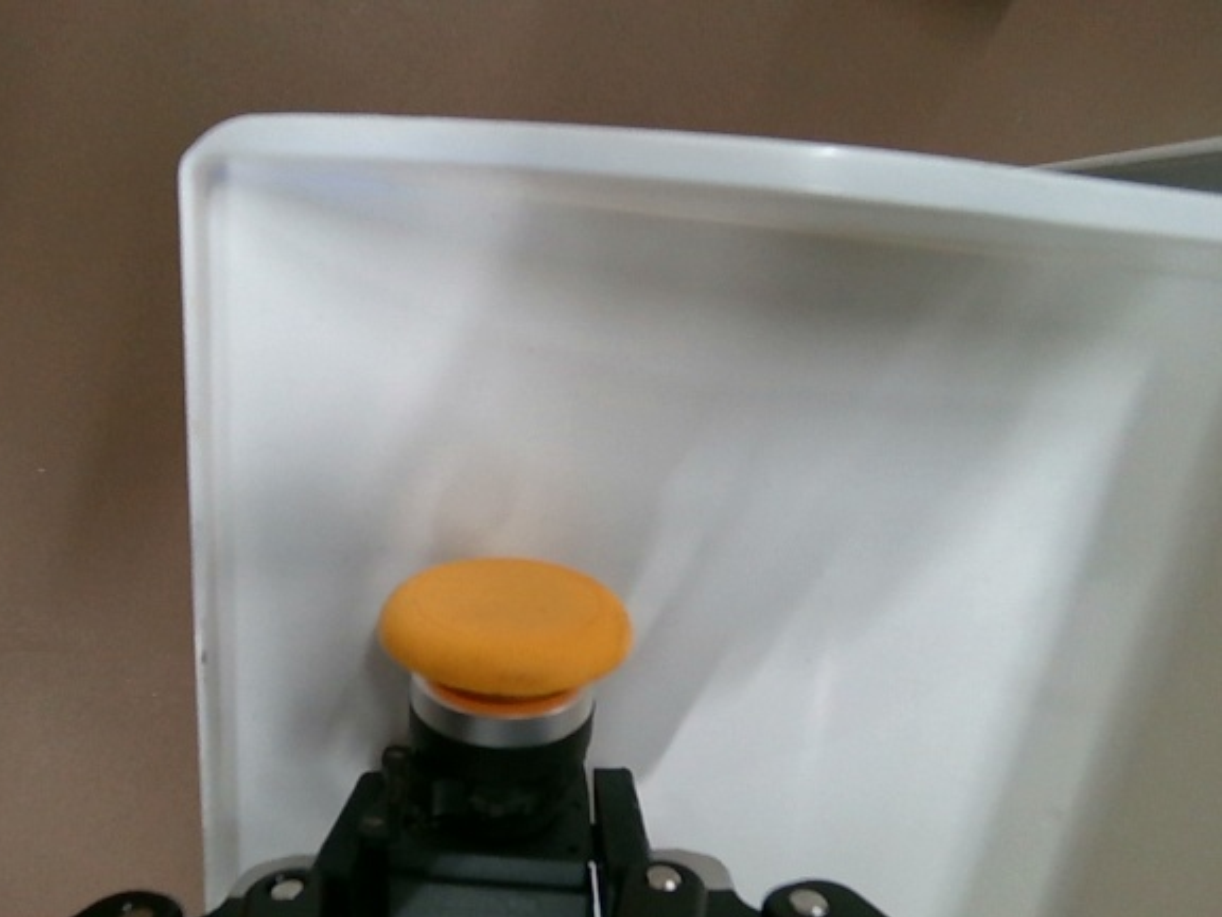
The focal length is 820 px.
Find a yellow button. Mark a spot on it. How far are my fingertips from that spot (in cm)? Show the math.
Where the fingertips would meet: pixel (494, 811), depth ≈ 16.4 cm
Yellow button: pixel (489, 627), depth ≈ 12.2 cm
Forward = object depth - fingertip depth = 12.2 - 16.4 = -4.2 cm
Right of the fingertips ≈ 0.2 cm
Down from the fingertips ≈ -4.3 cm
Total distance = sqrt(forward^2 + right^2 + down^2) = sqrt((-4.2)^2 + 0.2^2 + (-4.3)^2) = 6.0 cm
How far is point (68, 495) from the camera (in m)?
0.34
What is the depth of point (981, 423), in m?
0.15
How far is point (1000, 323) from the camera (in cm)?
14.0
